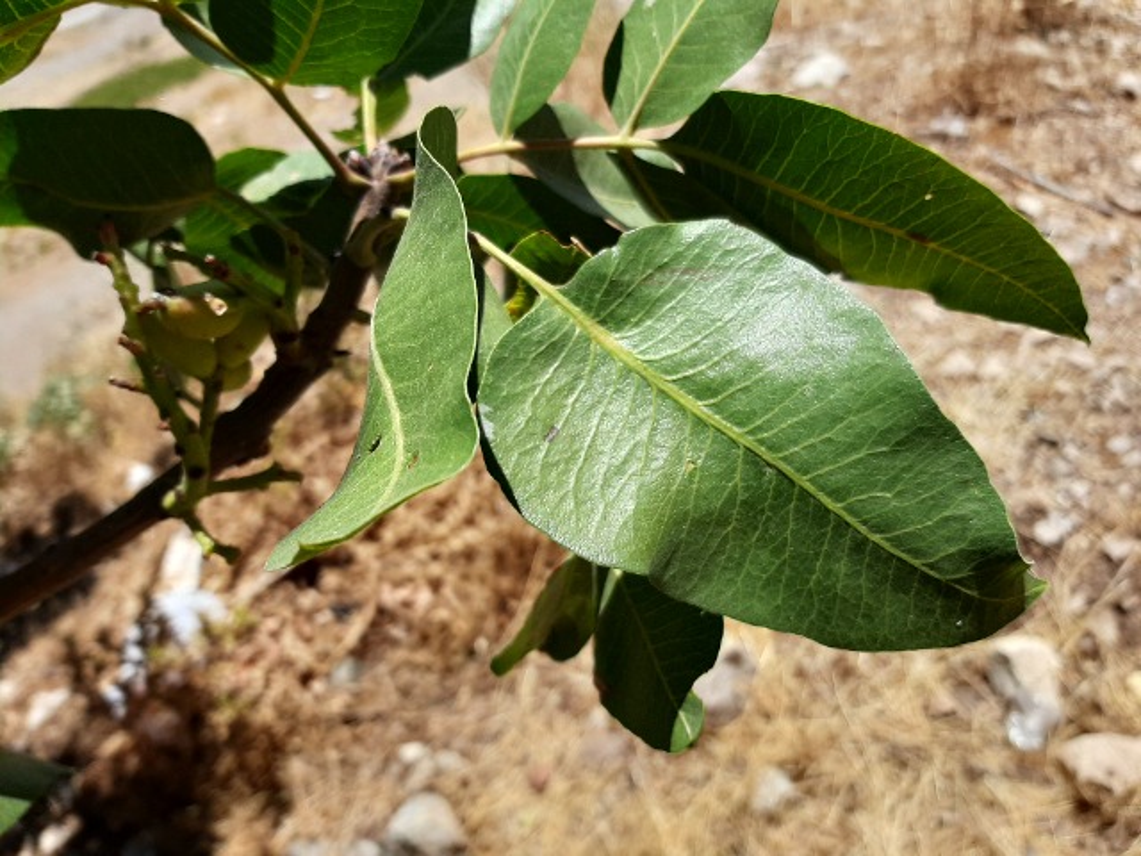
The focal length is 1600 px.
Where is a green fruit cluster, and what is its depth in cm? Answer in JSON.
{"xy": [205, 334], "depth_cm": 34.5}
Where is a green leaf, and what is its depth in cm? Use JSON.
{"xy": [747, 446], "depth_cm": 28.4}
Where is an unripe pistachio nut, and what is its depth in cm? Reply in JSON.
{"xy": [200, 314], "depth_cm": 34.2}
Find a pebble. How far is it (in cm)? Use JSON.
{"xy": [1027, 687], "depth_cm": 73.2}
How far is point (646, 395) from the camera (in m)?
0.291
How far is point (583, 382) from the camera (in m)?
0.294
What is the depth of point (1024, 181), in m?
1.019
